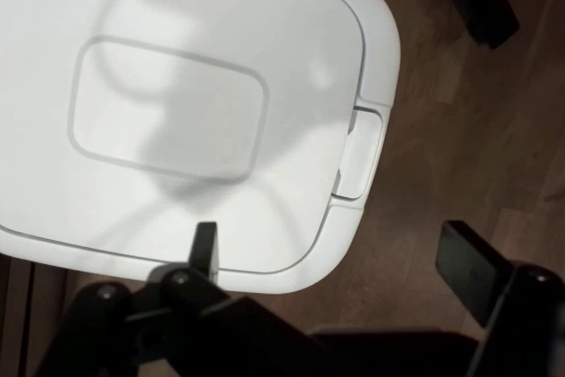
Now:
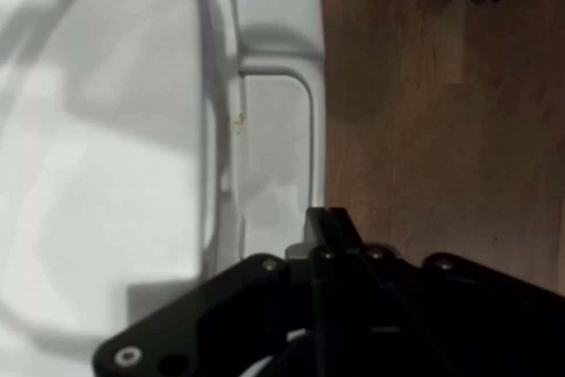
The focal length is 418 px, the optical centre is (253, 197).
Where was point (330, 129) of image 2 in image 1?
hidden
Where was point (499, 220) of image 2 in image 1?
[452, 214]
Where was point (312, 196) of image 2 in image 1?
[371, 172]
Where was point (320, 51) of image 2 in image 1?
[391, 104]
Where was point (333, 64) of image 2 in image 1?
hidden
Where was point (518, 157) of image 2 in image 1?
[478, 170]
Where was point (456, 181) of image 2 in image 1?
[428, 178]
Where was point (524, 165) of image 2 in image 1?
[480, 177]
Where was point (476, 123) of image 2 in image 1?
[454, 137]
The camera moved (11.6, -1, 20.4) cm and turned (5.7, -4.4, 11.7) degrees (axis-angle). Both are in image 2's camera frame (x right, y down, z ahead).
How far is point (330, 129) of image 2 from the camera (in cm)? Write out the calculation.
Same point in image 1: hidden, so can't triangulate
Depth by eye: about 78.5 cm
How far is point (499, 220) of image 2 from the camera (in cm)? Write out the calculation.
Same point in image 1: (452, 214)
Lens distortion: small
Corrected for the turn = (452, 214) rotated by (-5.7, 4.4, -11.7) degrees = (497, 211)
Disparity in y = 211 - 220 = -9 px, too small to triangulate
Depth by eye: about 83.4 cm
